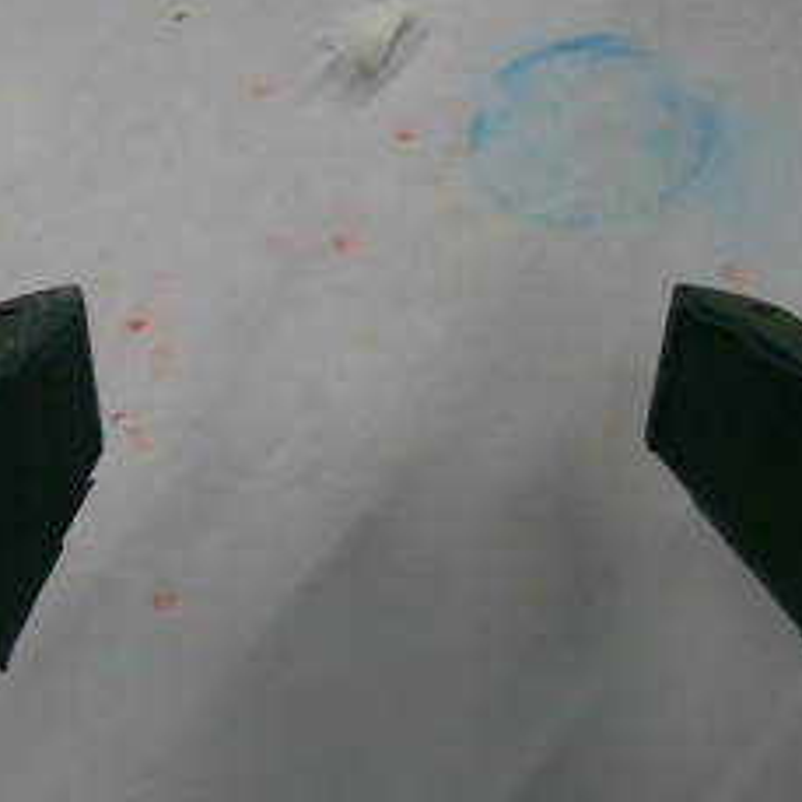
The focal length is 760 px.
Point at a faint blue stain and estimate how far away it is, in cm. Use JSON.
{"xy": [590, 131], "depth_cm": 14.9}
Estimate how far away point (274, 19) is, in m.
0.19
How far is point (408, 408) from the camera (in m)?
0.13
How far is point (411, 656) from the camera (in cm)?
11.5
